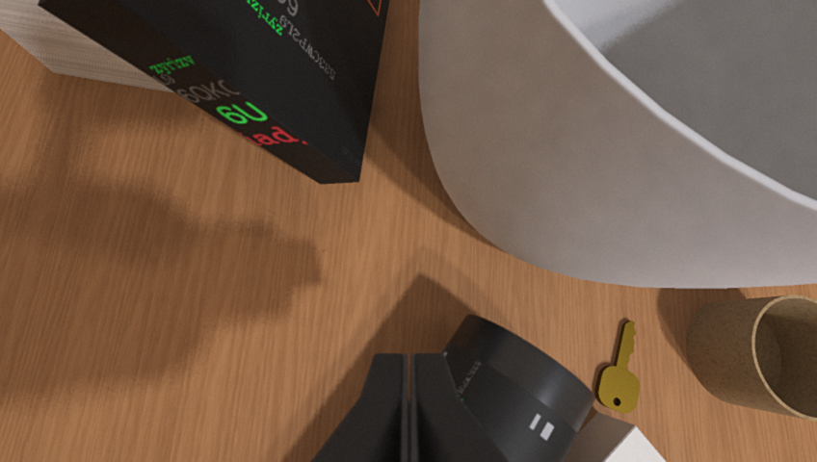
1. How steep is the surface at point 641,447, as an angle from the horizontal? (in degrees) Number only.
0
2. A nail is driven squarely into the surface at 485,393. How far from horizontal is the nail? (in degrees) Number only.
62
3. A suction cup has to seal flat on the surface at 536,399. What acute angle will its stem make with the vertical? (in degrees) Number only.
2
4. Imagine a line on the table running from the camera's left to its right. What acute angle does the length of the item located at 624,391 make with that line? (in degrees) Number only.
70
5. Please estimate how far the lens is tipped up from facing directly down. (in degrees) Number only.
15
